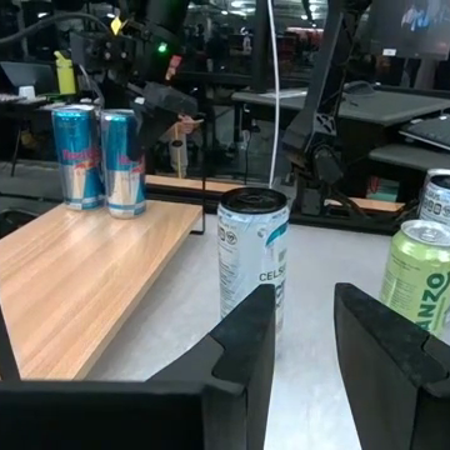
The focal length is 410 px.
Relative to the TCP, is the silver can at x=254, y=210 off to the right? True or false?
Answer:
False
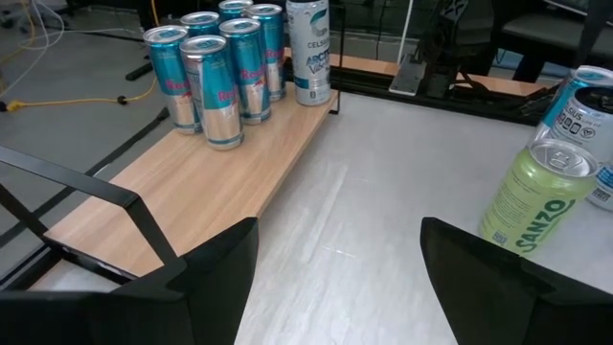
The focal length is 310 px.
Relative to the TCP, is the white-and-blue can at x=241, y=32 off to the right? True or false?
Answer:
False
